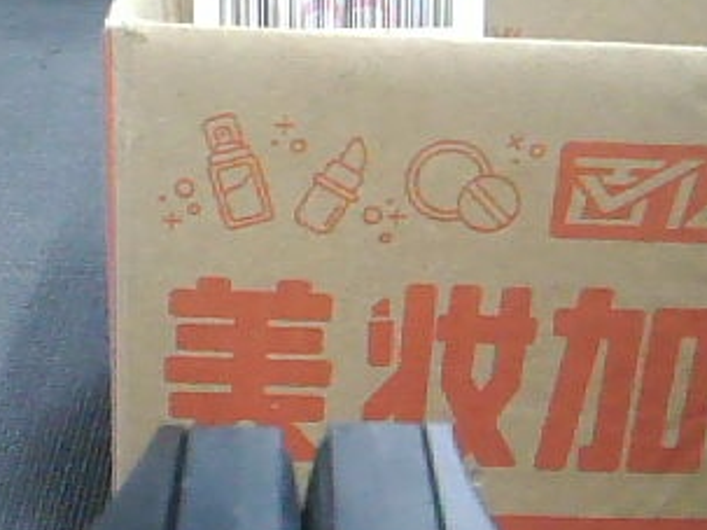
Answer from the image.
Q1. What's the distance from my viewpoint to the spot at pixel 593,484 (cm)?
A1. Somewhere near 29.0 centimetres.

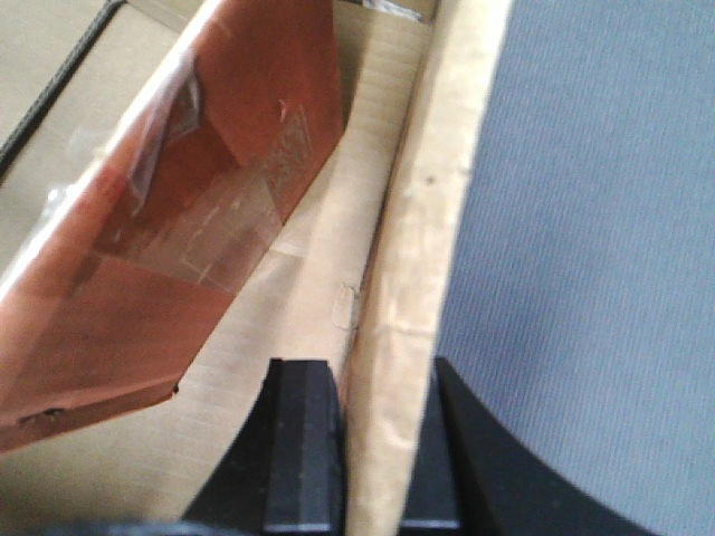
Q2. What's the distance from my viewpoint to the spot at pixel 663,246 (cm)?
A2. Somewhere near 27.4 centimetres.

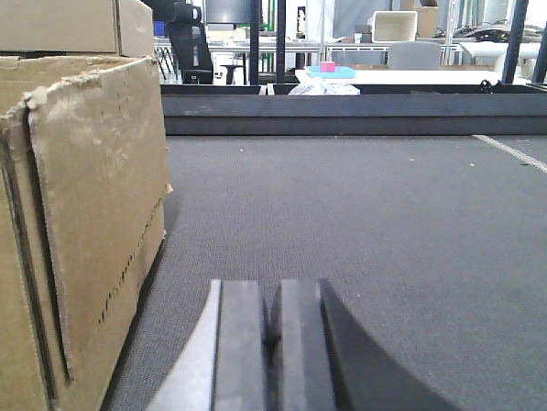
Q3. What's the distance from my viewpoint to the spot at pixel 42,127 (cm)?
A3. Somewhere near 18.7 centimetres.

